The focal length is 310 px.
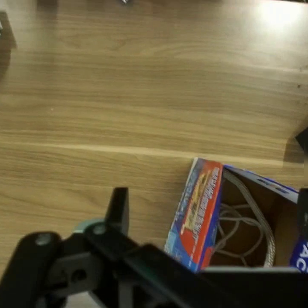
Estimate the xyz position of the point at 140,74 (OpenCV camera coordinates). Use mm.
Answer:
(-25, -143, 566)

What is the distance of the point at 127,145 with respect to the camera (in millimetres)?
574

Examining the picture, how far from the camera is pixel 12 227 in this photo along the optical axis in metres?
0.577

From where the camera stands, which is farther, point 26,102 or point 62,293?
point 26,102

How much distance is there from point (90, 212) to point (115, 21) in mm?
349

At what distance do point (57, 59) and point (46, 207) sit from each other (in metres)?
0.267

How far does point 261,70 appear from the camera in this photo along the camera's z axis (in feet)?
1.893

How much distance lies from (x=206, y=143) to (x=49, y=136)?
0.287 meters

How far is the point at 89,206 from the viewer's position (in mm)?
580

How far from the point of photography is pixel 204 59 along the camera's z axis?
22.46 inches

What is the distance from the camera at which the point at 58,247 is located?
105 mm

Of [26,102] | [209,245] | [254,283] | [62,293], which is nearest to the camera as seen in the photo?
[254,283]

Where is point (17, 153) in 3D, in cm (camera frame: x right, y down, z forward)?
(-24.7, -0.1, 56.7)

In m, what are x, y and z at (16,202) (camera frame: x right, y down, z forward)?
(-0.251, 0.090, 0.573)

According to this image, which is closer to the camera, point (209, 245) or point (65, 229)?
point (209, 245)

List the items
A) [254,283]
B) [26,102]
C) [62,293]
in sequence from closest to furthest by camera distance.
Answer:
1. [254,283]
2. [62,293]
3. [26,102]

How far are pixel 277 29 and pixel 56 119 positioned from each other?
43.2cm

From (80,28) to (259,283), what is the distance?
557 mm

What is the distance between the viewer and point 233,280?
91 mm

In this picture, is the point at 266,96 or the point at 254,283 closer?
the point at 254,283

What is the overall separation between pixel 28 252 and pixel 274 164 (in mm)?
558

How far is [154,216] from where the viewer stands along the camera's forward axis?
0.586 meters

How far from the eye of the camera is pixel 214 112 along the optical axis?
57.8cm
